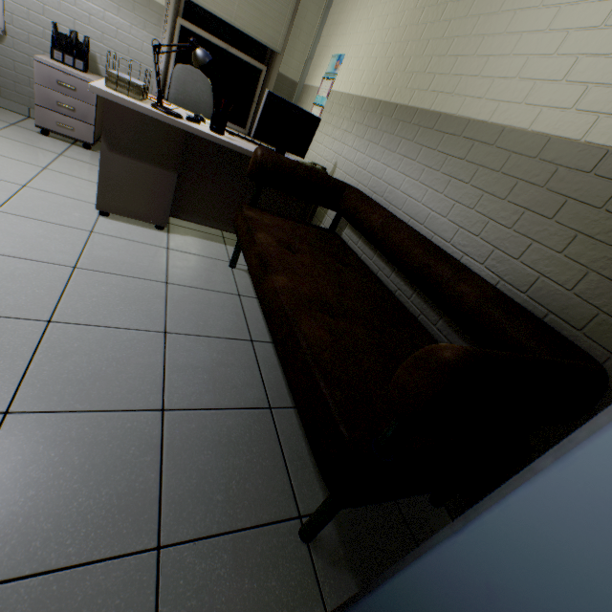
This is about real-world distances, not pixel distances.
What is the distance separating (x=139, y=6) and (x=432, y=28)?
10.5ft

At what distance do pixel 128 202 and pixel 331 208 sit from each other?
62.7 inches

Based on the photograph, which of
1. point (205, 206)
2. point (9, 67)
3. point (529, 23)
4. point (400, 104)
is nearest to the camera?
point (529, 23)

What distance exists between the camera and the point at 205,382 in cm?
152

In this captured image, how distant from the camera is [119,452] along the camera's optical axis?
1.11 metres

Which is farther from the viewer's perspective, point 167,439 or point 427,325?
point 427,325

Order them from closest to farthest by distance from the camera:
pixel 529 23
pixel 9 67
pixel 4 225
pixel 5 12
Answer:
pixel 529 23
pixel 4 225
pixel 5 12
pixel 9 67

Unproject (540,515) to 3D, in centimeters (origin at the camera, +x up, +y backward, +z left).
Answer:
(-33, -48, -37)

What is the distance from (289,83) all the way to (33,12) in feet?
8.92

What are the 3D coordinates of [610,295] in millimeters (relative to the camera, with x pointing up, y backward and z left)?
(36, -1104, -1099)

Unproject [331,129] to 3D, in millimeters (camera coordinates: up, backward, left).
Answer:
(1793, -3109, -257)

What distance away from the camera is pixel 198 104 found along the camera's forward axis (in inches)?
131

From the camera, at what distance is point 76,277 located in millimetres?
1739

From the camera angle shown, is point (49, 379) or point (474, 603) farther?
point (49, 379)

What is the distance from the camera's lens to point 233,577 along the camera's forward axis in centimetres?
96

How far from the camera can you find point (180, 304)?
192 centimetres

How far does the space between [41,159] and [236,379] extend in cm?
290

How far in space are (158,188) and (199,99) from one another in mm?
1623

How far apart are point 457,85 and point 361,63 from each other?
137 cm

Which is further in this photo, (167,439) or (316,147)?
(316,147)

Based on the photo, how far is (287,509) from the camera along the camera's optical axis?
1.19 m

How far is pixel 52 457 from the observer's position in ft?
3.33

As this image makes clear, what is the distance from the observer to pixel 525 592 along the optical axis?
479mm
